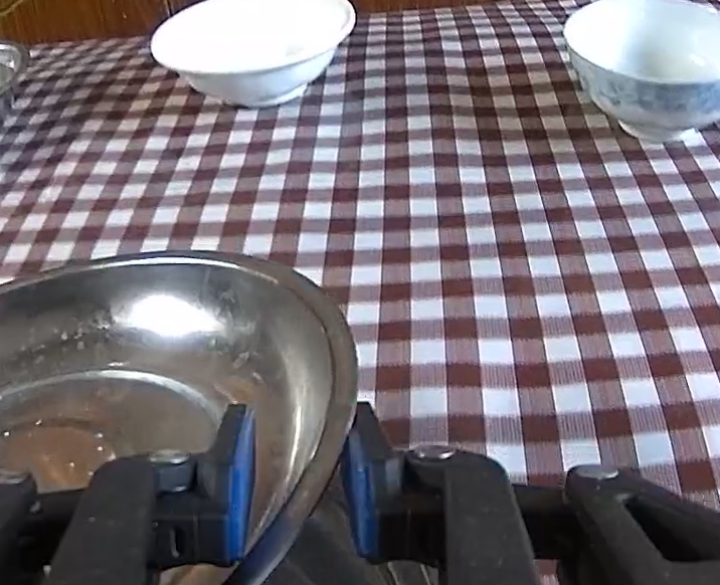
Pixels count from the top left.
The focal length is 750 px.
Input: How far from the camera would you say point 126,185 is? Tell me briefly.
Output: Maybe 47.4 cm.
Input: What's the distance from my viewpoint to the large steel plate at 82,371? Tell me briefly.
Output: Depth: 20.1 cm.
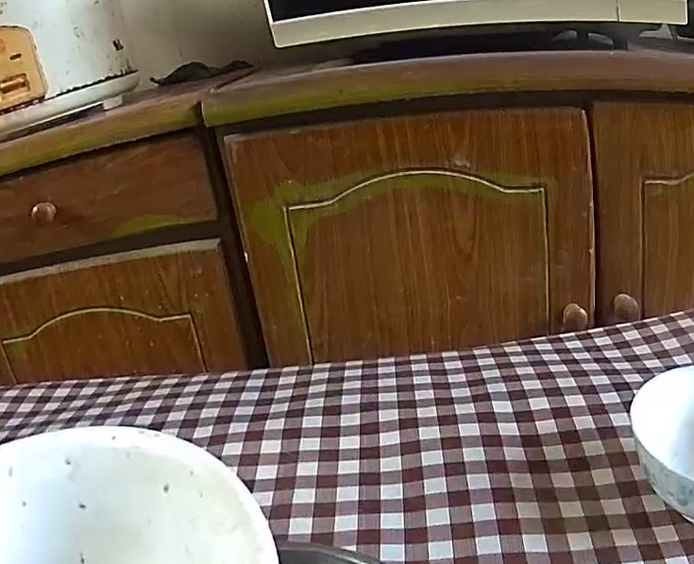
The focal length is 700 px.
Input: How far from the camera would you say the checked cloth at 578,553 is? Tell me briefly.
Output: Maybe 39.9 cm.
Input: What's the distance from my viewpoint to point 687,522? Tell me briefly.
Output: Depth: 41.1 cm.
